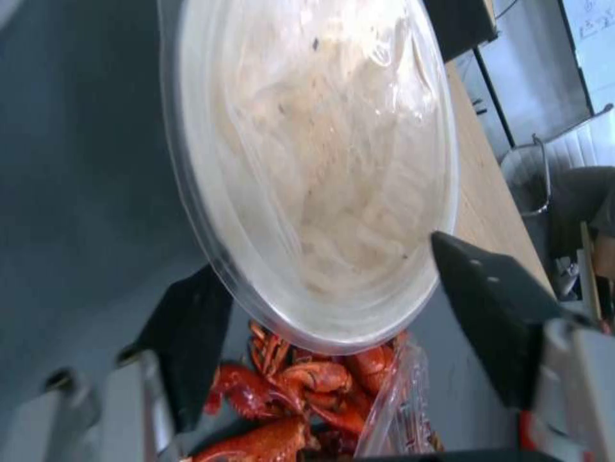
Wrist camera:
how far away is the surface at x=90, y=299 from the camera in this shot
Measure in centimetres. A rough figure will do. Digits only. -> 12
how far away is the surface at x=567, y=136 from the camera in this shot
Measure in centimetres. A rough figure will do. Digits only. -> 152
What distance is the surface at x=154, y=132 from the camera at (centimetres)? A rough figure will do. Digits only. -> 14
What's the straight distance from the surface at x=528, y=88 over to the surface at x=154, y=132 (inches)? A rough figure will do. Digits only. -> 114
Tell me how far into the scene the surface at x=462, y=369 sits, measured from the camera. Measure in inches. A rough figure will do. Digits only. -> 13
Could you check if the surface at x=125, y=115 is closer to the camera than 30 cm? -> Yes.
